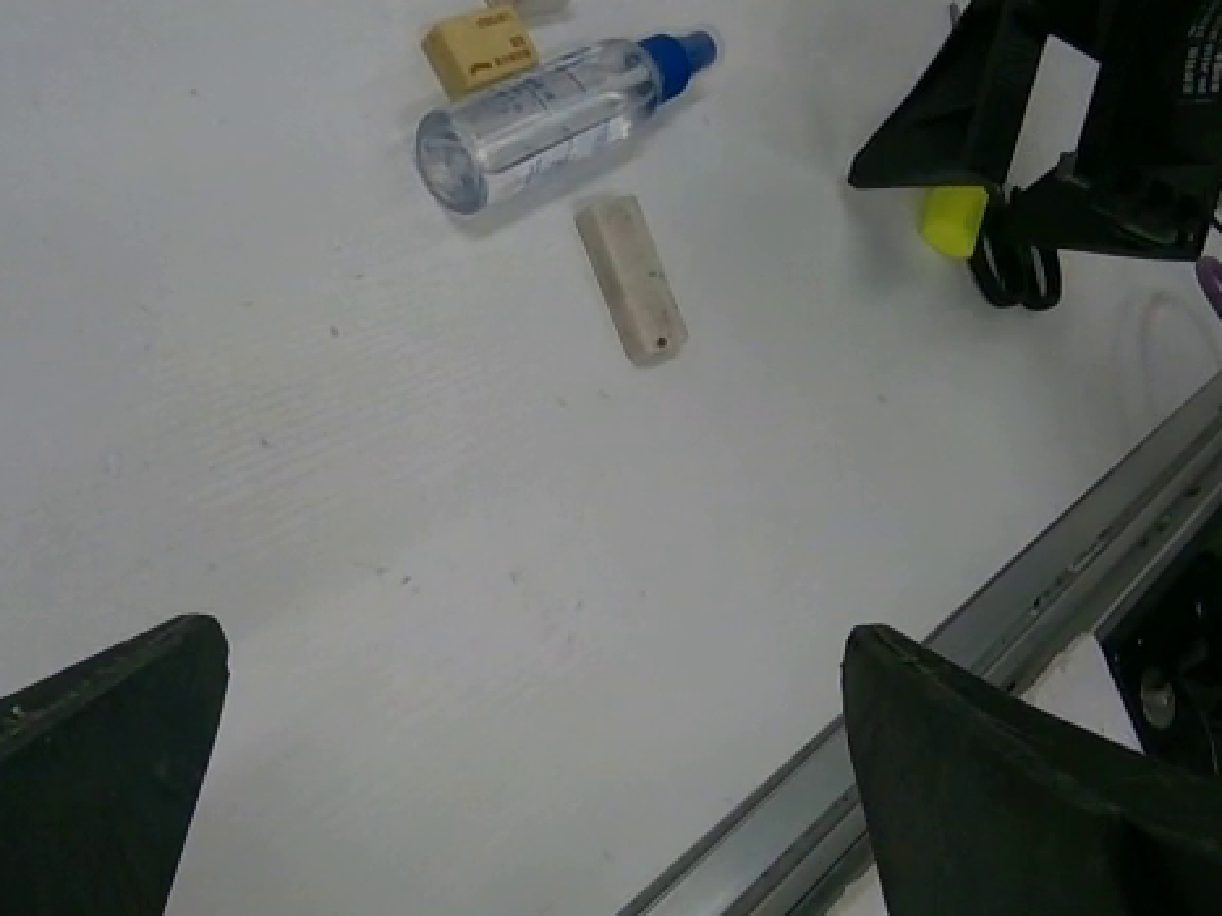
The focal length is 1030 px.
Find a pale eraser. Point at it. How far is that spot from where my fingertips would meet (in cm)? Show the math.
Where the fingertips would meet: pixel (527, 640), depth ~ 14.9 cm
Pale eraser: pixel (613, 231), depth ~ 34.0 cm
Ahead = object depth - fingertip depth = 34.0 - 14.9 = 19.1 cm
Right of the fingertips ~ 2.2 cm
Down from the fingertips ~ -11.4 cm
Distance = sqrt(ahead**2 + right**2 + down**2) = sqrt(19.1**2 + 2.2**2 + (-11.4)**2) = 22.4 cm
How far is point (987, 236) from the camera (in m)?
0.463
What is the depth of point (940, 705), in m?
0.112
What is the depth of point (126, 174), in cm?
26.6
